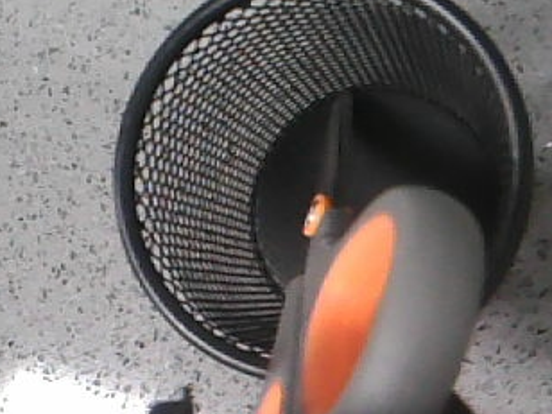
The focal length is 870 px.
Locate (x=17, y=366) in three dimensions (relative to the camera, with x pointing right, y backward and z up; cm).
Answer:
(-8.8, -30.0, -5.4)

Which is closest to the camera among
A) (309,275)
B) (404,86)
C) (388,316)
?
(388,316)

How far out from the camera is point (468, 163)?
26.5 cm

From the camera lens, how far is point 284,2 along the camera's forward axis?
0.684 ft

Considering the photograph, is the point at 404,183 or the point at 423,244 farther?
the point at 404,183

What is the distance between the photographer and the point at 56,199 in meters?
0.304

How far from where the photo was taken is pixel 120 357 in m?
0.291

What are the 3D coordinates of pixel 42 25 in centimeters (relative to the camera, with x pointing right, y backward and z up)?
(-8.2, -31.3, 6.3)

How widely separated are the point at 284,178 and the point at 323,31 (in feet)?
0.207

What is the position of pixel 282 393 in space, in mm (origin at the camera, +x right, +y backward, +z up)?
(1, -128, -27)

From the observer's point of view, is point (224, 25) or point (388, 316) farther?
point (224, 25)

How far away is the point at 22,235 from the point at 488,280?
179mm

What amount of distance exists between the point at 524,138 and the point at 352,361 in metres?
0.099

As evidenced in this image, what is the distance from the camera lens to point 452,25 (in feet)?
0.608

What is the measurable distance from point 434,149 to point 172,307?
11.3 centimetres

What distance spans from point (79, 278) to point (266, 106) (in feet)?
0.304

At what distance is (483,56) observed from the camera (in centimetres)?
18.3

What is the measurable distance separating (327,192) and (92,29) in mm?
113

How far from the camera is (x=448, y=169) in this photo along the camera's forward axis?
0.266 m

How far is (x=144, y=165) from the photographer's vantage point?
0.690 ft

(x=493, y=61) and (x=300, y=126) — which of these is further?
(x=300, y=126)

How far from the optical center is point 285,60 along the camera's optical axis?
0.783 ft

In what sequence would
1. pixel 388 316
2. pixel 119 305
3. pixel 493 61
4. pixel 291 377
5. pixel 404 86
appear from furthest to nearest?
pixel 119 305
pixel 404 86
pixel 493 61
pixel 291 377
pixel 388 316
